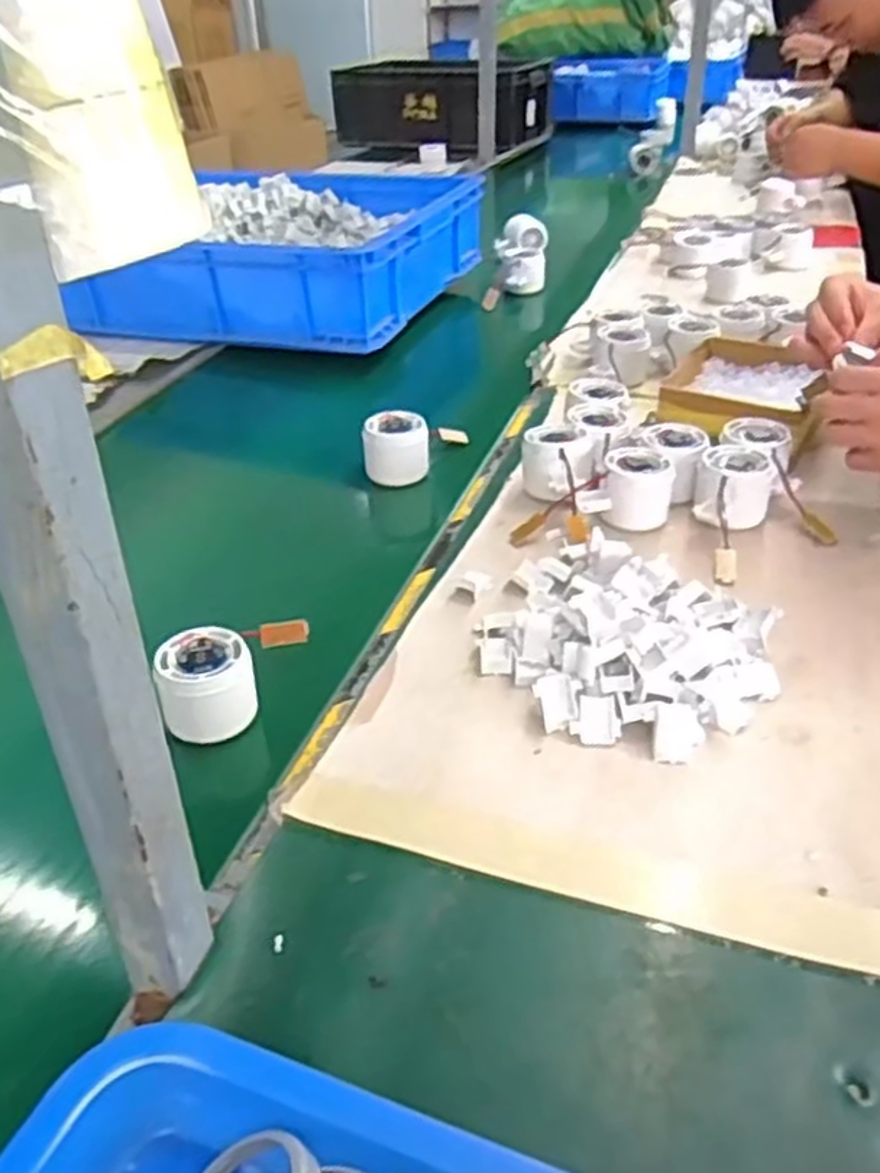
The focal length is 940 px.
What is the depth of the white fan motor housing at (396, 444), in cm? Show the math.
Edges: (395, 410), (395, 488)
True span ≈ 7.2 cm
Span in pixels = 488 - 410 = 78 px
Distance = focal length * true span / span in pixels = 940 * 7.2 / 78 = 86.8 cm
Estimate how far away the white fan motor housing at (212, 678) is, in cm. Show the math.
Edges: (207, 626), (207, 745)
True span ≈ 7.4 cm
Span in pixels = 745 - 626 = 119 px
Distance = focal length * true span / span in pixels = 940 * 7.4 / 119 = 58.5 cm
